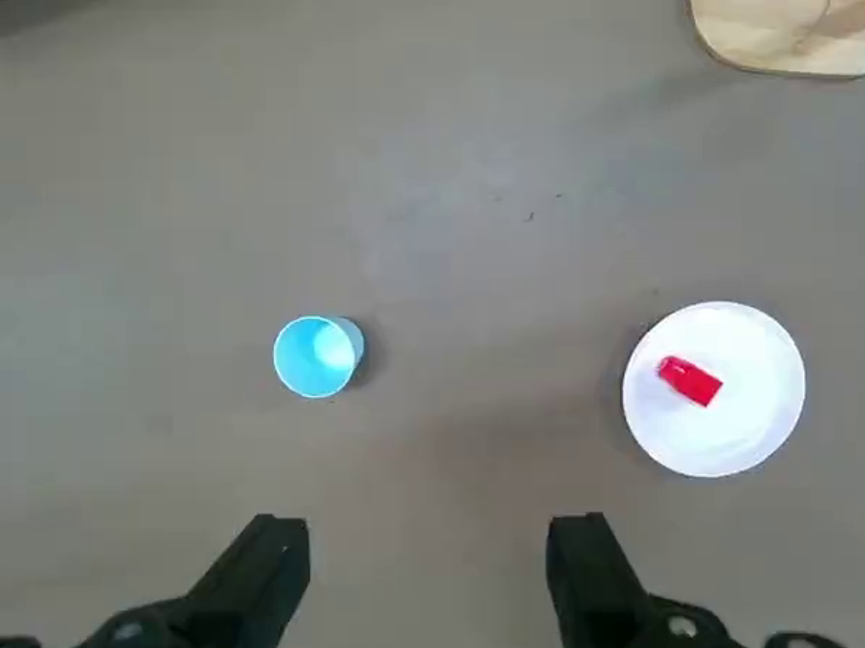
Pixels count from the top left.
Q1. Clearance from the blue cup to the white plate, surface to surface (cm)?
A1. 27 centimetres

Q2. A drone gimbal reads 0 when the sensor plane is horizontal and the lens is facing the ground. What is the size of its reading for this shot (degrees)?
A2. 10 degrees

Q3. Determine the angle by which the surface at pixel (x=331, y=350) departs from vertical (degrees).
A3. 88 degrees

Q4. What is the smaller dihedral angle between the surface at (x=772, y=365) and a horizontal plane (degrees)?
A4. 4 degrees

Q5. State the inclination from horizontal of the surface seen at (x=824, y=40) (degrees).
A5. 6 degrees

